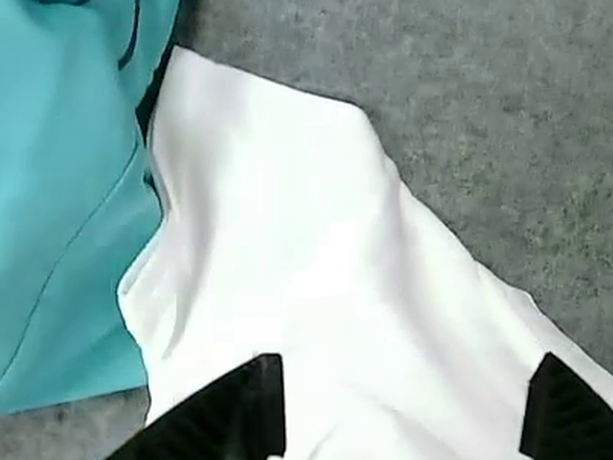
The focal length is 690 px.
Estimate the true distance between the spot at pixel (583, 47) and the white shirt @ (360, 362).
Straight line: 15.3 centimeters.
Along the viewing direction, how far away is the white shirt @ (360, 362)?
It's 26.8 centimeters away.
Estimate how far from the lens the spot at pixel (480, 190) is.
Close to 27.3 centimeters.
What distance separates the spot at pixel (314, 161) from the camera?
I'd estimate 26.7 centimeters.
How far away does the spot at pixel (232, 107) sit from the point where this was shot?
Maybe 26.5 centimeters.
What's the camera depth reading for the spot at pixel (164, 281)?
The camera is 25.0 centimeters from the spot at pixel (164, 281).
